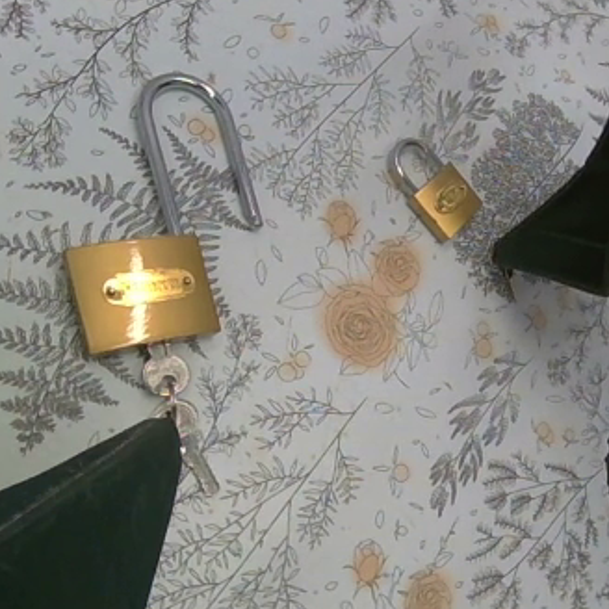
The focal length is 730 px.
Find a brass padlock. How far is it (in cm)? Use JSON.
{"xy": [446, 203], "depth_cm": 40.2}
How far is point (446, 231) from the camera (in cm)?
40.0
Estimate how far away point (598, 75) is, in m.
0.512
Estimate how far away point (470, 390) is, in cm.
39.9
